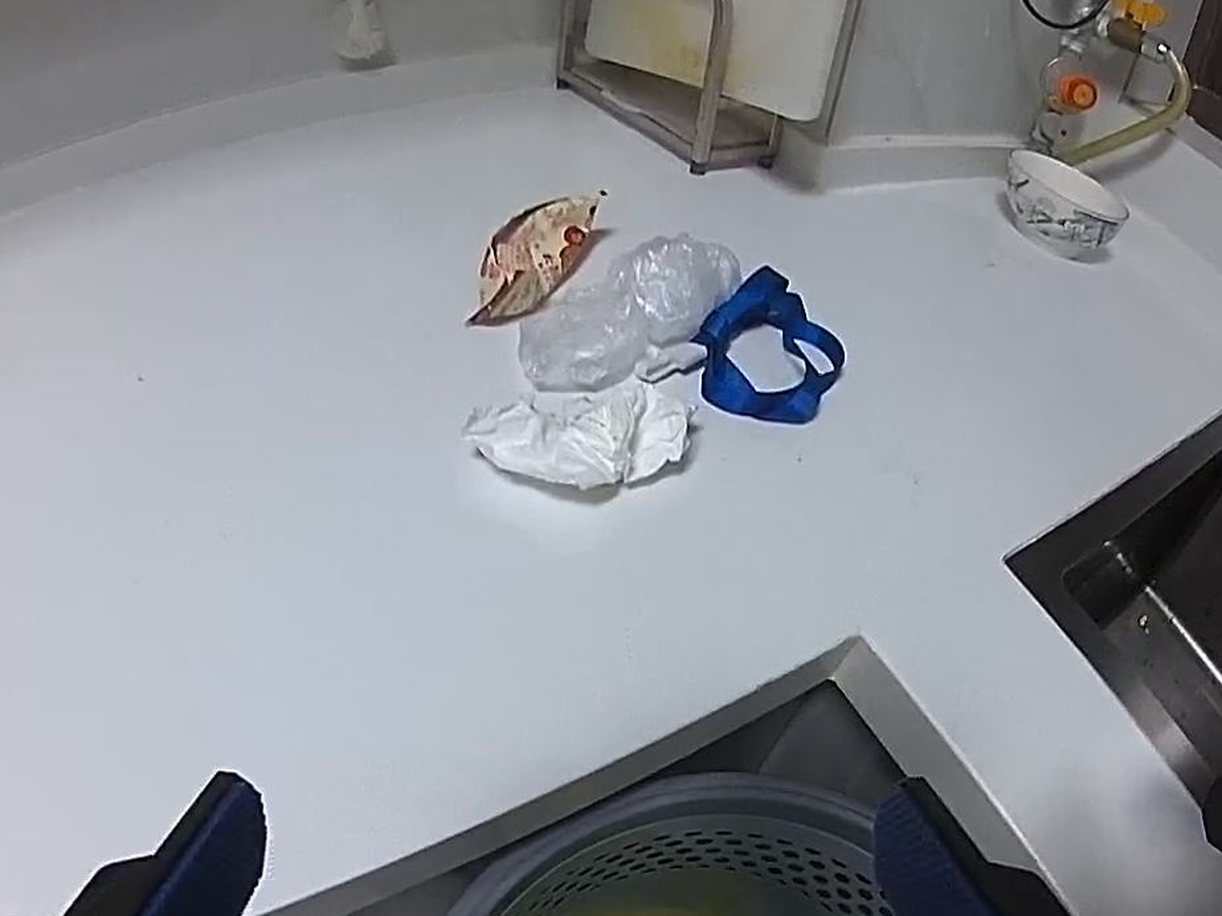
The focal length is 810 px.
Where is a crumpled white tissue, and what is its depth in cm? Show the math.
Position in the image: (577, 438)
Endpoints: (482, 459), (691, 420)
Size in pixels = √((691 − 482)² + (459 − 420)²) = 213 px
Real size ≈ 8.9 cm
Depth = focal length × real size ÷ size in pixels = 810 × 8.9 ÷ 213 = 33.8 cm
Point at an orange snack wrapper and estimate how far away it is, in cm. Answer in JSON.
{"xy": [538, 256], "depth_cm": 42.7}
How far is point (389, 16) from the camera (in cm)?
55.2
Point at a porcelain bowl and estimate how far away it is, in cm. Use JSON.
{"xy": [1069, 205], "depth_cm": 51.6}
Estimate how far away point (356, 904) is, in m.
0.252
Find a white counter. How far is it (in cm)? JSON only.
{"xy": [172, 495], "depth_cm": 32.4}
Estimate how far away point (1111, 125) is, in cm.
56.1
